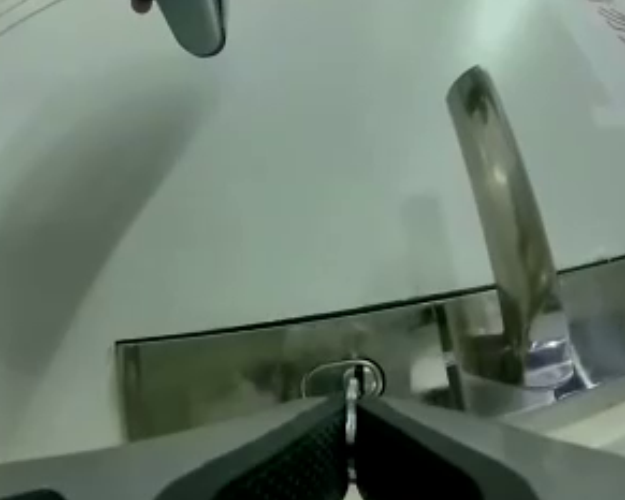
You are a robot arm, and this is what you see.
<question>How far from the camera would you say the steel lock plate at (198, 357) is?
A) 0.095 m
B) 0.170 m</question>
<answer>B</answer>
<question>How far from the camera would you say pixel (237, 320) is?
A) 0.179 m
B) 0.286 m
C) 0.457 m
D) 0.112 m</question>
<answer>A</answer>
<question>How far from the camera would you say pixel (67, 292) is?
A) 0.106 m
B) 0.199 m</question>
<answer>B</answer>
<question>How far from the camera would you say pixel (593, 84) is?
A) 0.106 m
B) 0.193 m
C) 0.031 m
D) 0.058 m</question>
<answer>B</answer>
